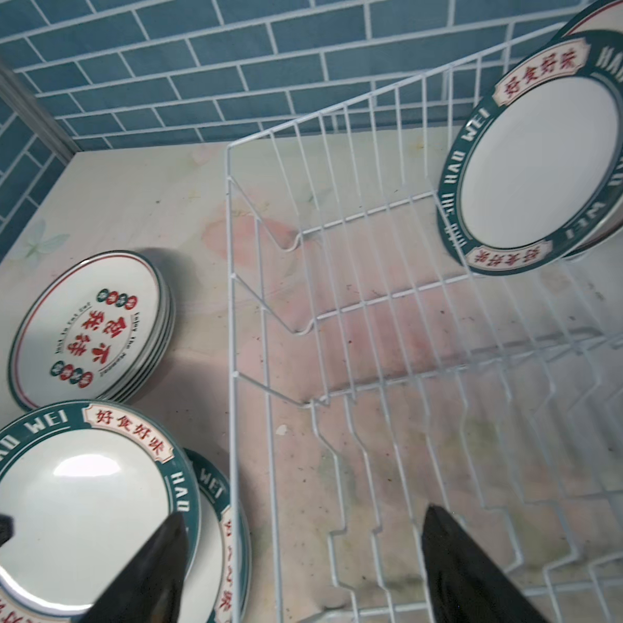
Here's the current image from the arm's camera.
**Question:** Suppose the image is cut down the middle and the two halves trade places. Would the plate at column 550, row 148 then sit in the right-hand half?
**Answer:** no

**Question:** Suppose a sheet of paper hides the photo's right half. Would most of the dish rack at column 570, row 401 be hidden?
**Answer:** yes

